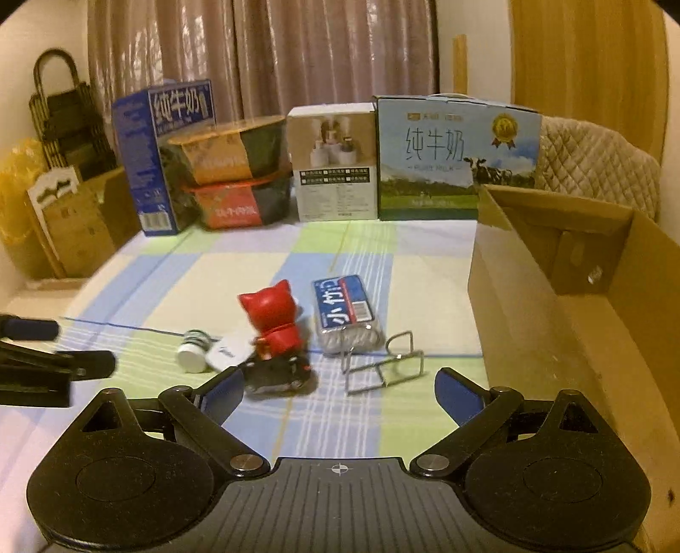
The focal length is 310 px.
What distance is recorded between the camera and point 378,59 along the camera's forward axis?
3.402 feet

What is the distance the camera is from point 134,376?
0.268 m

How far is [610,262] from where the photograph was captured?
0.278 meters

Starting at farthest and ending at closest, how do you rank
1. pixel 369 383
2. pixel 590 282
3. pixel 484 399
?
pixel 590 282
pixel 369 383
pixel 484 399

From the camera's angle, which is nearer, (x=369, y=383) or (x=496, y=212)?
(x=496, y=212)

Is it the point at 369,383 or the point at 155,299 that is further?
the point at 155,299

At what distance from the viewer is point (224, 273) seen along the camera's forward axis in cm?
40.6

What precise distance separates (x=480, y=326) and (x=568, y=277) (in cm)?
14.2

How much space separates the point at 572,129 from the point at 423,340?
21.65 inches

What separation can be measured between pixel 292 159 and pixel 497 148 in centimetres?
31.5

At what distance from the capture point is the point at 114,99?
3.898ft

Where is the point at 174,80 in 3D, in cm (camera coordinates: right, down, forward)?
(-80.4, -104.5, 114.0)

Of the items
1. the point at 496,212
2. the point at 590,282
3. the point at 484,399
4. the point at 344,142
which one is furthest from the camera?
the point at 344,142

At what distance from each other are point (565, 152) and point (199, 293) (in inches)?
27.12

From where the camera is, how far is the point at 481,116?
0.378 meters

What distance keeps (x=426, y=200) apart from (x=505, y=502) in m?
0.476

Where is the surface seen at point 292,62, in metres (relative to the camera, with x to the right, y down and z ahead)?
(-0.203, -1.006, 1.102)

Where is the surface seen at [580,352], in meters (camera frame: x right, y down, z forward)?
(0.099, 0.024, 0.102)

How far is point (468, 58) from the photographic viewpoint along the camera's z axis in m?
0.656

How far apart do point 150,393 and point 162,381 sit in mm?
18

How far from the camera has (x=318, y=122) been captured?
0.408 m

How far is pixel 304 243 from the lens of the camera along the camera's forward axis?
0.449 meters

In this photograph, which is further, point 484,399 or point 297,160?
point 297,160
